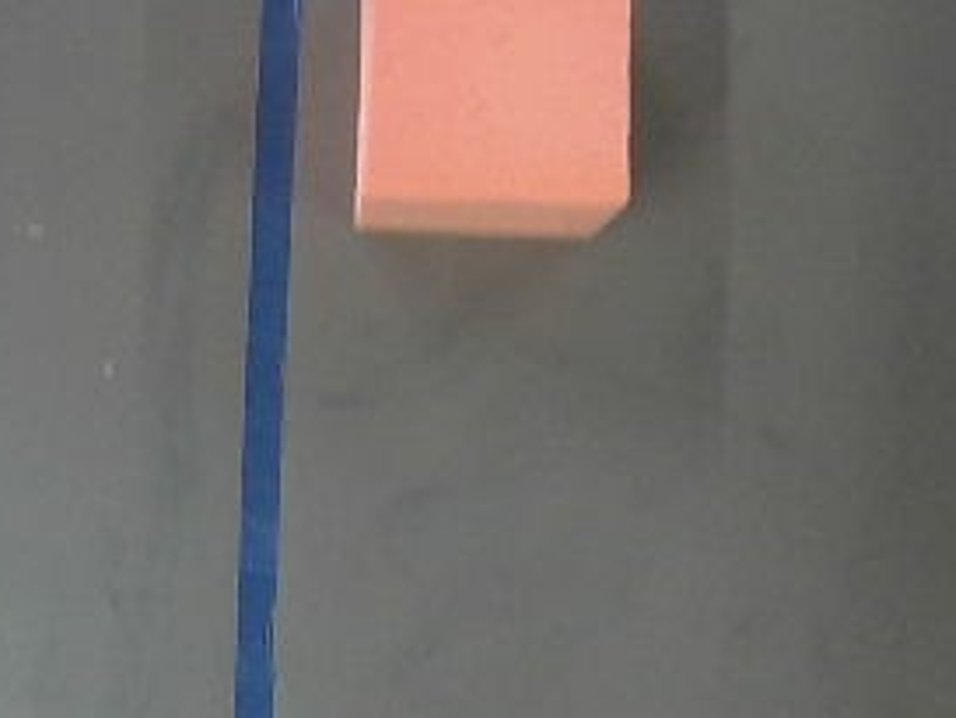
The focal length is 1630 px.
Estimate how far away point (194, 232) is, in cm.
40.5
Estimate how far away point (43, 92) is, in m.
0.403
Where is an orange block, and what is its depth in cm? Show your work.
Pixel: (499, 5)
Edge pixels: (363, 66), (629, 74)
Apparent span = √((629 - 363)² + (74 - 66)²) = 266 px
True span ≈ 5.7 cm
Depth = focal length · true span / apparent span = 1630 · 5.7 / 266 = 34.9 cm
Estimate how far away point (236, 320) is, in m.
0.406
